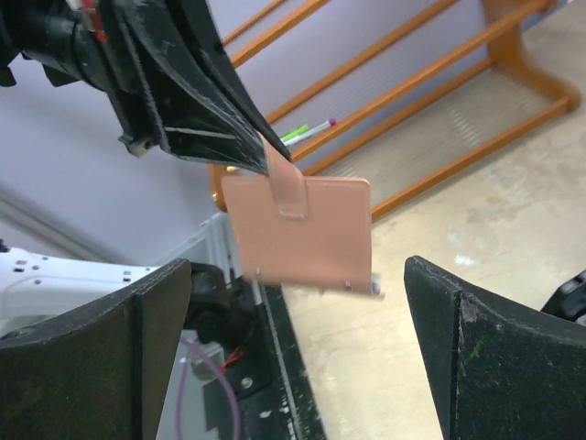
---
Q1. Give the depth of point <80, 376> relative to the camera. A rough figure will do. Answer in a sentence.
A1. Point <80, 376> sits about 7 cm away.

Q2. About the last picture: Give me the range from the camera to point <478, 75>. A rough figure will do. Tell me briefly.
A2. Maybe 62 cm.

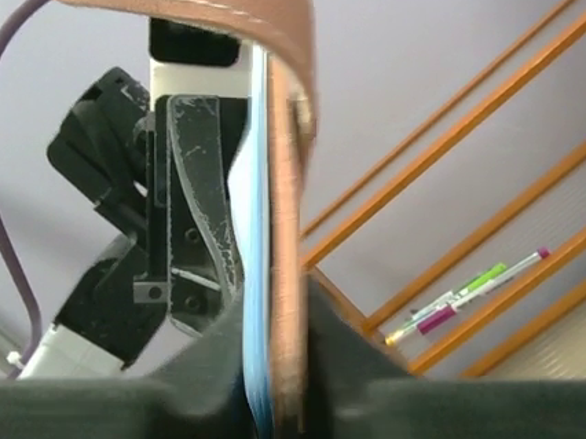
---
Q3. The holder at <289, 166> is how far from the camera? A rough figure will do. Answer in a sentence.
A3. It's 9 cm away.

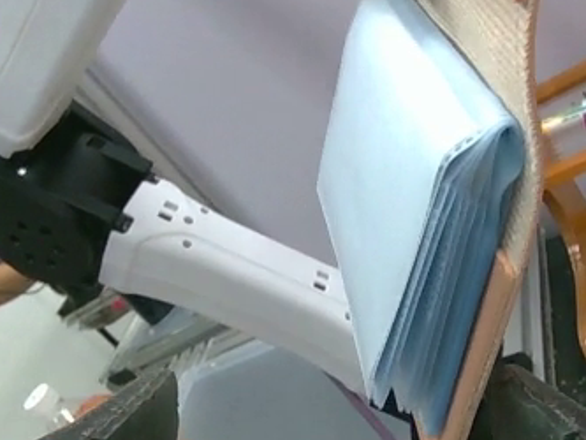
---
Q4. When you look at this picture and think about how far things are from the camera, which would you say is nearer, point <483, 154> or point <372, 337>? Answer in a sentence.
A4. That's point <483, 154>.

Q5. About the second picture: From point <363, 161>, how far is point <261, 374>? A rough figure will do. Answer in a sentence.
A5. I get 58 cm.

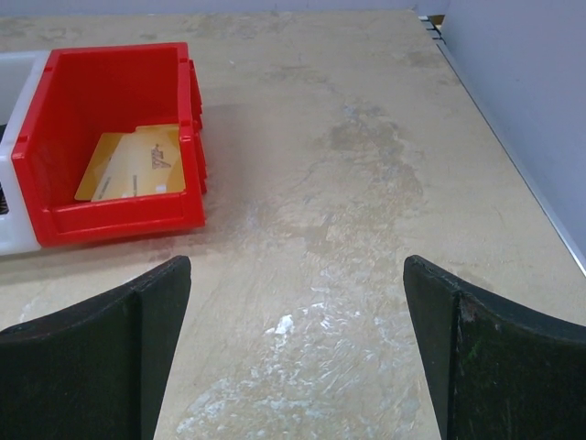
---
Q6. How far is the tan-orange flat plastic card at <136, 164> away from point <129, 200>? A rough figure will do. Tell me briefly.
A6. Estimated: 7 cm.

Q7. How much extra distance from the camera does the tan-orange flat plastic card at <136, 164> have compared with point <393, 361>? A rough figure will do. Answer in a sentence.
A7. The tan-orange flat plastic card at <136, 164> is farther by 8 cm.

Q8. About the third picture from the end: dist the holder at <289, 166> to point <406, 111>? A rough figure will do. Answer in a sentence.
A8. It comes to 57 cm.

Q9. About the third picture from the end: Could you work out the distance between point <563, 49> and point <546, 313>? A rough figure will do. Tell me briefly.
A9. 32 cm or so.

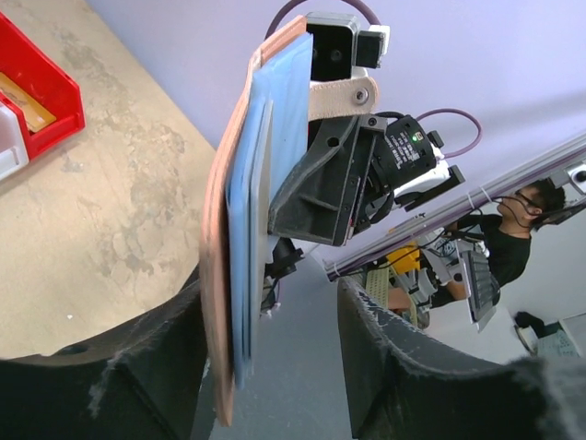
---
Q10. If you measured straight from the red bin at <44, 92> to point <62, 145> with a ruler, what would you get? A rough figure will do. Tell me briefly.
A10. Around 8 cm.

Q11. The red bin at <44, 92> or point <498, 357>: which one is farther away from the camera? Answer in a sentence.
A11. The more distant is point <498, 357>.

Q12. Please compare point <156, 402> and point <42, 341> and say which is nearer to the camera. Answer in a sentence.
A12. The nearer one is point <156, 402>.

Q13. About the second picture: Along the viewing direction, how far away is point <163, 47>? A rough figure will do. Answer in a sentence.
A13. Point <163, 47> sits about 24 cm away.

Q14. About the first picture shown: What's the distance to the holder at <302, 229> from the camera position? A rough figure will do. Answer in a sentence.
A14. It's 24 cm away.

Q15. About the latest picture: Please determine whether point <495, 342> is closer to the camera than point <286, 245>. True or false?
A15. false

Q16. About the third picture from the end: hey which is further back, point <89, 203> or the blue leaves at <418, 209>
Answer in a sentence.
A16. I'd go with point <89, 203>.

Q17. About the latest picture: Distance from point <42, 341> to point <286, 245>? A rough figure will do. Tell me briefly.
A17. Estimated: 36 cm.

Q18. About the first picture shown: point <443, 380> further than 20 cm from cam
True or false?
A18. false

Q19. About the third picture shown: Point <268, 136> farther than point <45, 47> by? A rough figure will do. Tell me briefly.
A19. Roughly 38 cm farther from the camera.

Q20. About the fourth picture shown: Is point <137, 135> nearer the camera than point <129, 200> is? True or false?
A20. false

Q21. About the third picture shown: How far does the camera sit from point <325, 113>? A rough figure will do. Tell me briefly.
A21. Roughly 70 cm.

